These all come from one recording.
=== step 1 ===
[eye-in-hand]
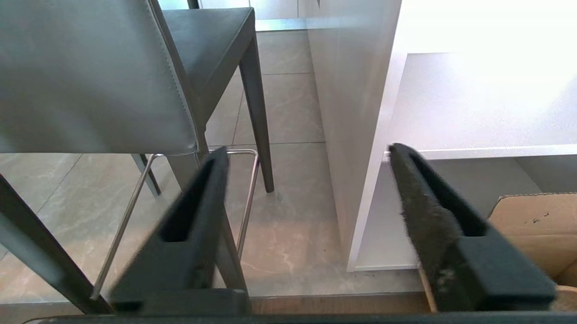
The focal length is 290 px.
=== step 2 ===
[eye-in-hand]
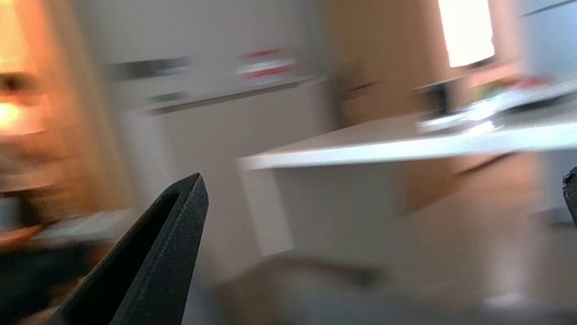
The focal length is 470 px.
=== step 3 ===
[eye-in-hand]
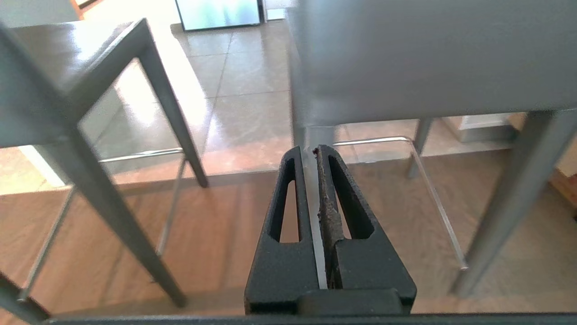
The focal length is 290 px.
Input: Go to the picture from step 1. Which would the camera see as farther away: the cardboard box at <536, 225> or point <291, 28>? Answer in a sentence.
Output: When the cardboard box at <536, 225> and point <291, 28> are compared by camera distance, the farther is point <291, 28>.
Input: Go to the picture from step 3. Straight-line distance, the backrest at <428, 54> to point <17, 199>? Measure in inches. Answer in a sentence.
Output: From the backrest at <428, 54> to point <17, 199> it is 54.2 in.
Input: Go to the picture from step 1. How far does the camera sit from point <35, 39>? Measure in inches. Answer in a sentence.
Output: The camera is separated from point <35, 39> by 8.8 in.
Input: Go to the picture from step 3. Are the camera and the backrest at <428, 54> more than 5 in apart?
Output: yes
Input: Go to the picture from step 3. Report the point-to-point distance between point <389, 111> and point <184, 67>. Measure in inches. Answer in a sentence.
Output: The 3D distance between point <389, 111> and point <184, 67> comes to 68.7 in.
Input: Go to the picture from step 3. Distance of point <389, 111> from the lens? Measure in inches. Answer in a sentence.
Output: The picture puts point <389, 111> at a depth of 14.1 in.
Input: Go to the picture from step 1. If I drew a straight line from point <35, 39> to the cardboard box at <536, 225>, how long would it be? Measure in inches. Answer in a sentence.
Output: The estimated distance from the cardboard box at <536, 225> to point <35, 39> is 29.3 in.
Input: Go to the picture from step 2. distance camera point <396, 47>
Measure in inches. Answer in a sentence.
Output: The camera sees point <396, 47> at a depth of 132.2 in.
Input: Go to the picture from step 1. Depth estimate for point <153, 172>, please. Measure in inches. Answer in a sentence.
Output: The camera sees point <153, 172> at a depth of 41.3 in.
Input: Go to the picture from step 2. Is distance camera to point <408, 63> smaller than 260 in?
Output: yes
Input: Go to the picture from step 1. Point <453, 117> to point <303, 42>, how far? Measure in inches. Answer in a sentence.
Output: The 3D distance between point <453, 117> and point <303, 42> comes to 62.7 in.
